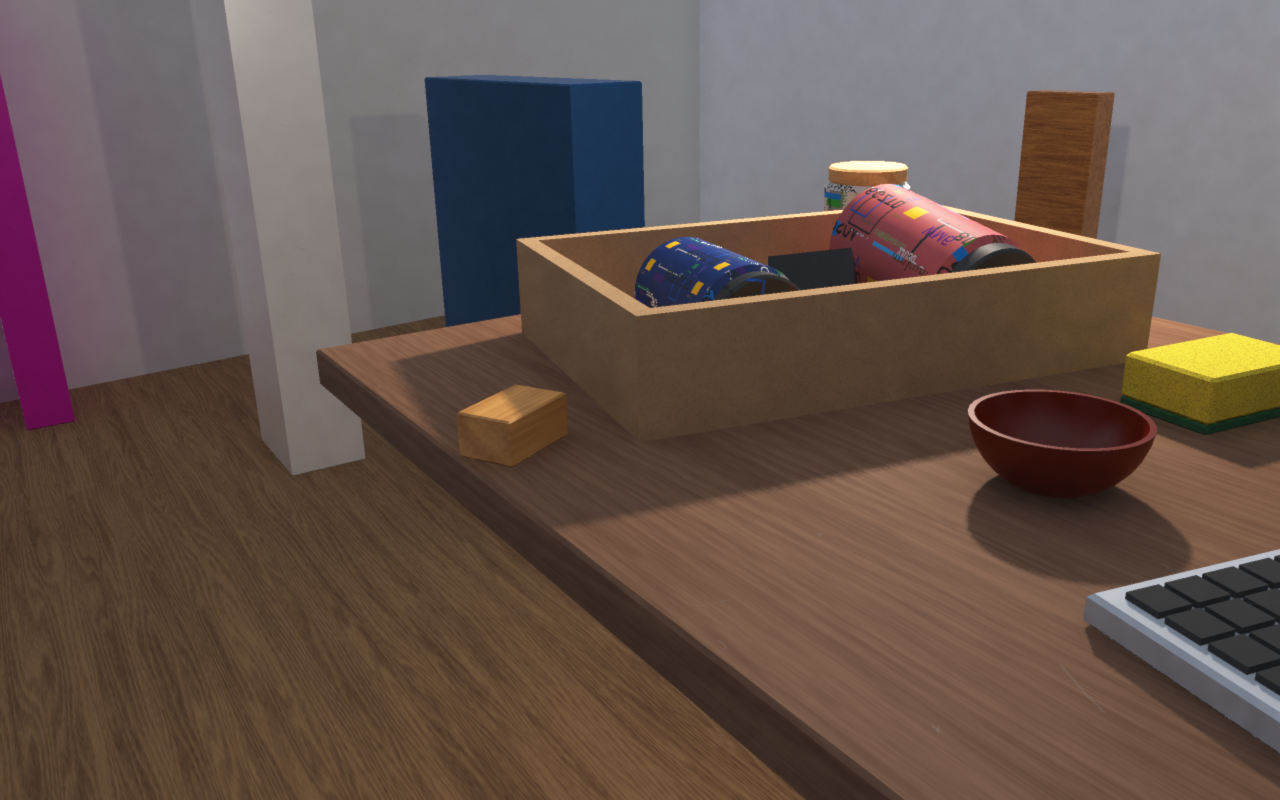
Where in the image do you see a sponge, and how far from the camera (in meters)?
(1206, 382), 0.581 meters

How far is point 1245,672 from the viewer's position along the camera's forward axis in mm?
348

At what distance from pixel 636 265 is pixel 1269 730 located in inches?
22.86

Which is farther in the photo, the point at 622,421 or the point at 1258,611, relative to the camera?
the point at 622,421

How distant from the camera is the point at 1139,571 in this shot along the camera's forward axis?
44.4cm

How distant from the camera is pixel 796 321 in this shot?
0.61 m

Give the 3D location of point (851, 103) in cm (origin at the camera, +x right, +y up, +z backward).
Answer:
(92.0, 129.0, -450.6)

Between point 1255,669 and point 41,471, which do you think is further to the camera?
point 41,471

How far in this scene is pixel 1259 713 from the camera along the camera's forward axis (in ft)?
1.10

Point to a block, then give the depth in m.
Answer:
(512, 425), 0.560 m

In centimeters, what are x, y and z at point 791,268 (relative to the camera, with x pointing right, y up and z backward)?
(10.9, 9.5, -74.8)

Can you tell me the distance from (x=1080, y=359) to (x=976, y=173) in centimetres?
366.3

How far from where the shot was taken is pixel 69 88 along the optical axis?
350.1 cm

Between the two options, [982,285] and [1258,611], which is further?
[982,285]

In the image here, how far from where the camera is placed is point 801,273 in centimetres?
74.6

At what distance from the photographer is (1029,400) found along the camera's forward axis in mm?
560

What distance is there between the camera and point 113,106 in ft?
11.80

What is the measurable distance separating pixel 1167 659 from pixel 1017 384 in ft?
1.10

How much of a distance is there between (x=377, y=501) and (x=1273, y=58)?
301.0 centimetres
